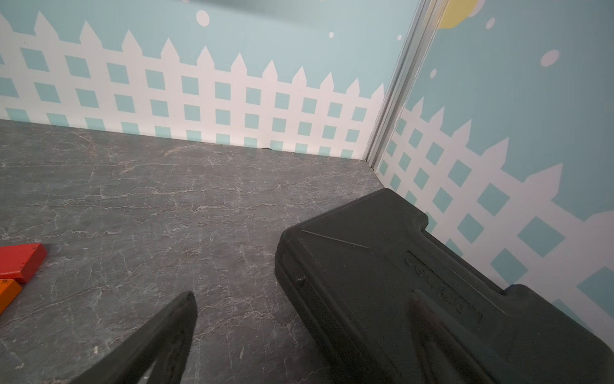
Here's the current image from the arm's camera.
how far is the black case at pixel (x=415, y=266) off the gripper centerline, left or right? -> 107 millimeters right
